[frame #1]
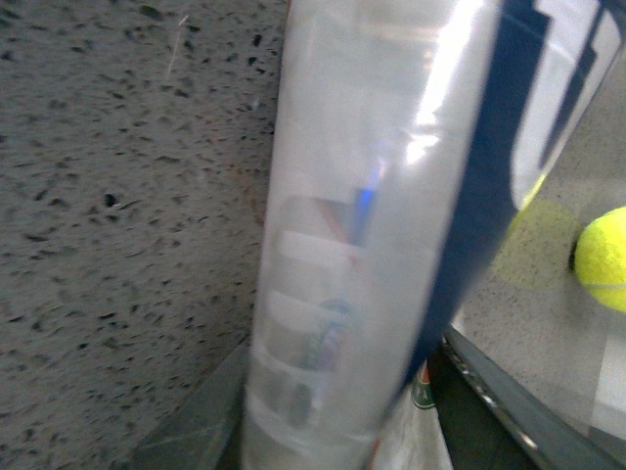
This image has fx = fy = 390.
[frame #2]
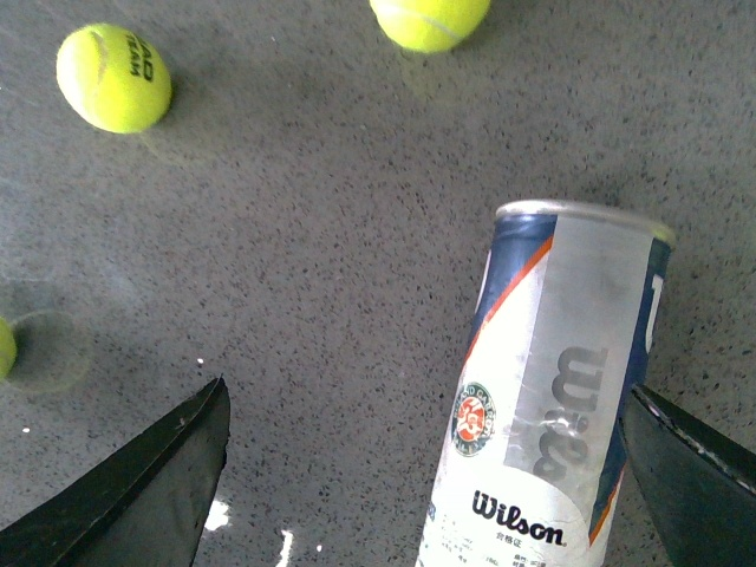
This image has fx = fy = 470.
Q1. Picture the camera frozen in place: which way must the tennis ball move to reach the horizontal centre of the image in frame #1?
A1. left

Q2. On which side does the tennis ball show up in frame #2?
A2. left

